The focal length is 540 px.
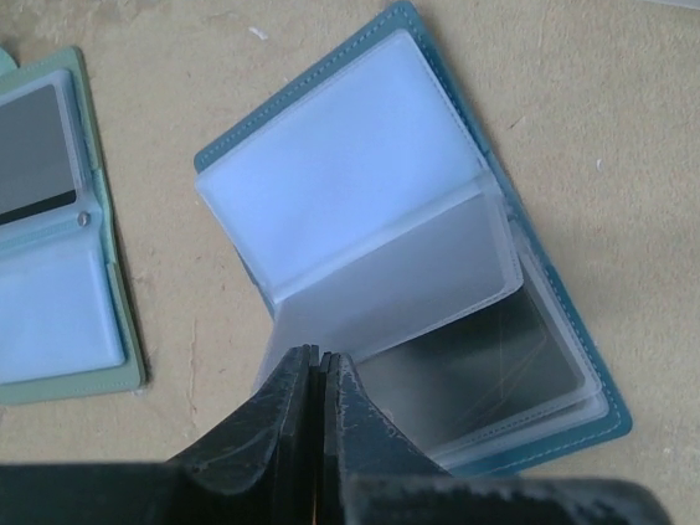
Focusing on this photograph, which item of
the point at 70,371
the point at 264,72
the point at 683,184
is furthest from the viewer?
the point at 70,371

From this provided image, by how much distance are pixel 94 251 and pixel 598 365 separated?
21.1 cm

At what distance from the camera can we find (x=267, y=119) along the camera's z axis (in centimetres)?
20.4

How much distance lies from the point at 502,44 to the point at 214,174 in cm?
11.2

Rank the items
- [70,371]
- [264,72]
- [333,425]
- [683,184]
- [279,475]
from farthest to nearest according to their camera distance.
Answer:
1. [70,371]
2. [264,72]
3. [683,184]
4. [333,425]
5. [279,475]

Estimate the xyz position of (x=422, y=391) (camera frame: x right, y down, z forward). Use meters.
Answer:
(0.025, 0.044, 0.182)

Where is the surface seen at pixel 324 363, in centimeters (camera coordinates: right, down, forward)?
(-0.6, 2.4, 12.9)

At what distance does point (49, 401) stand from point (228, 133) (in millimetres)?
175

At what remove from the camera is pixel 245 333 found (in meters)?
0.22

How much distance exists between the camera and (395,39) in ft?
0.57

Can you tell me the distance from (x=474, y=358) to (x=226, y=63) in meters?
0.15

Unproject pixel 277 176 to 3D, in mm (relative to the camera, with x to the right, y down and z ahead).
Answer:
(-26, -31, 194)

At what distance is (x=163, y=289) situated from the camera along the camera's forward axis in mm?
239

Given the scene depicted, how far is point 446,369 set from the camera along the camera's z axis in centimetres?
17.8

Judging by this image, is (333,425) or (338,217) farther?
(338,217)

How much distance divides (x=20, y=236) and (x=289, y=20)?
0.551 feet

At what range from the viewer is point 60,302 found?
25.1 centimetres

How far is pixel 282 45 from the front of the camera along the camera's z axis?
0.680ft

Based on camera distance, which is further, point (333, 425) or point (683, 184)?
point (683, 184)

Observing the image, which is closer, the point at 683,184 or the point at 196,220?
the point at 683,184

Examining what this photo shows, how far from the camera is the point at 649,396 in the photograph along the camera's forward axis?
168mm

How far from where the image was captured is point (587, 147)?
0.555ft

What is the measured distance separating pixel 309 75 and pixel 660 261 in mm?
133
